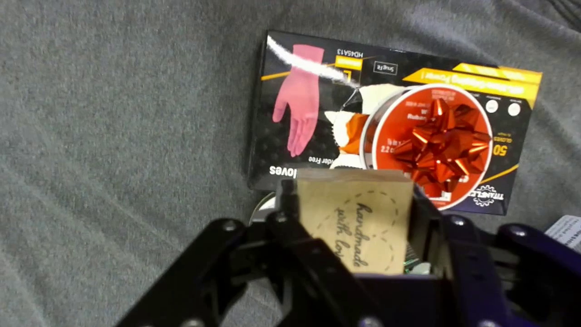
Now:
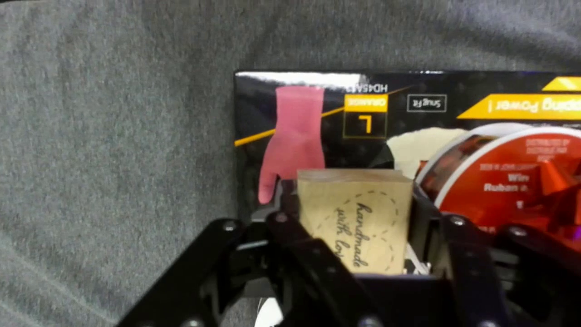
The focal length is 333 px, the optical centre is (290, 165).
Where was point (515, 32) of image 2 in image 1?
[443, 38]
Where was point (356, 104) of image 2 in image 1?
[342, 63]
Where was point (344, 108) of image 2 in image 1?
[334, 64]
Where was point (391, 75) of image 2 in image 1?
[365, 47]
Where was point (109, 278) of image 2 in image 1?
[136, 184]
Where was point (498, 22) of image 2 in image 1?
[434, 30]
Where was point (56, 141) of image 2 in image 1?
[112, 71]
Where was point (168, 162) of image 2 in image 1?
[198, 98]
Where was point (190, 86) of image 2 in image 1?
[223, 43]
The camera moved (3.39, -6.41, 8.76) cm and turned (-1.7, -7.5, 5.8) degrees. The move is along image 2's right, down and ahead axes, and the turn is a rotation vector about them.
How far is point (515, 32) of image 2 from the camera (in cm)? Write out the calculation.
In image 1: (443, 38)
Lens distortion: small
With the camera's turn undone = (443, 38) rotated by (1.7, 7.5, -5.8) degrees = (486, -1)
Parallax in y = -1 - 32 = -33 px
Pixels from centre = -1 - 165 = -166 px
Depth = (focal length · move down - pixels from centre · move ahead) / parallax = (333 · (-6.41) - (-166) · 8.76) / (-33) = (-2134.53 - (-1454.16)) / (-33) = -680.37 / (-33) = 20.6 cm
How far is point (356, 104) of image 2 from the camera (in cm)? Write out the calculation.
In image 1: (342, 63)
Lens distortion: small
With the camera's turn undone = (342, 63) rotated by (1.7, 7.5, -5.8) degrees = (377, 42)
Parallax in y = 42 - 104 = -62 px
Pixels from centre = 42 - 165 = -123 px
Depth = (focal length · move down - pixels from centre · move ahead) / parallax = (333 · (-6.41) - (-123) · 8.76) / (-62) = (-2134.53 - (-1077.48)) / (-62) = -1057.05 / (-62) = 17.0 cm
